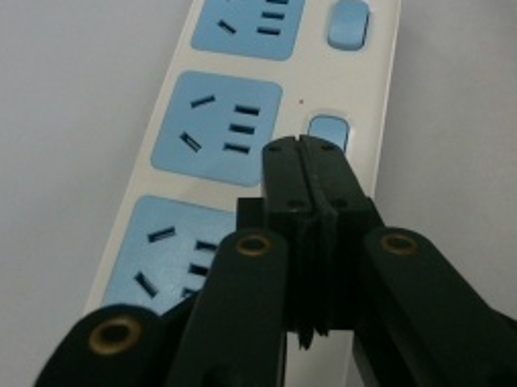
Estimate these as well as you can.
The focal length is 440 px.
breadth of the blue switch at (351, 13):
1cm
